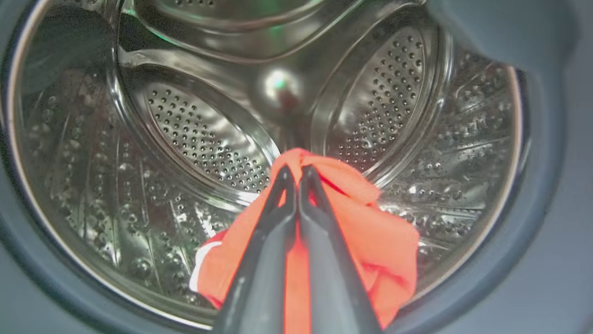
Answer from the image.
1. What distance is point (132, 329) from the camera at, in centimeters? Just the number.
21.4
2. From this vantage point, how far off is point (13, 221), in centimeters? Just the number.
14.6
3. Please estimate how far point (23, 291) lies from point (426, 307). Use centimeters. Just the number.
27.2
